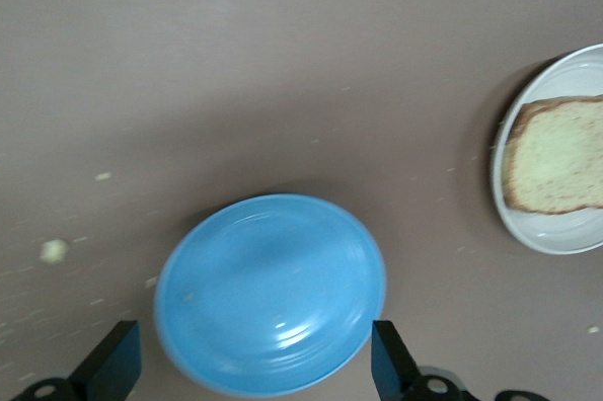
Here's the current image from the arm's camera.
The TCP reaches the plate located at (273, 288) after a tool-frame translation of 0.1 inches to the right, 2.1 inches down and 7.5 inches forward.
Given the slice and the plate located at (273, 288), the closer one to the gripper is the plate.
